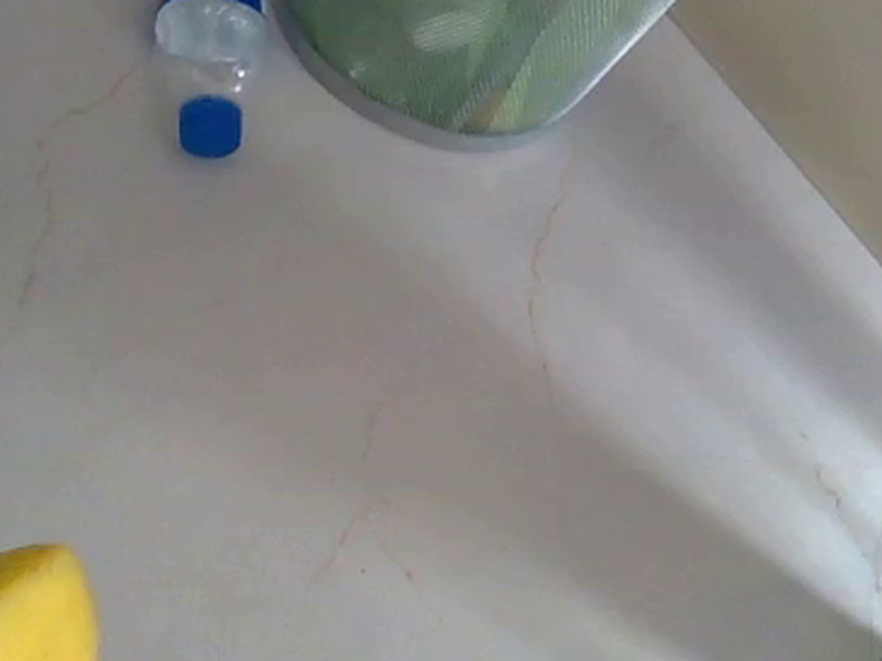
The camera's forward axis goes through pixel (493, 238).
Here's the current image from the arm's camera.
How is the bottle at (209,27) positioned relative to the camera? Give its x, y, z in meters, where the axes are x right, y down, z forward. -0.144, -0.107, 0.484
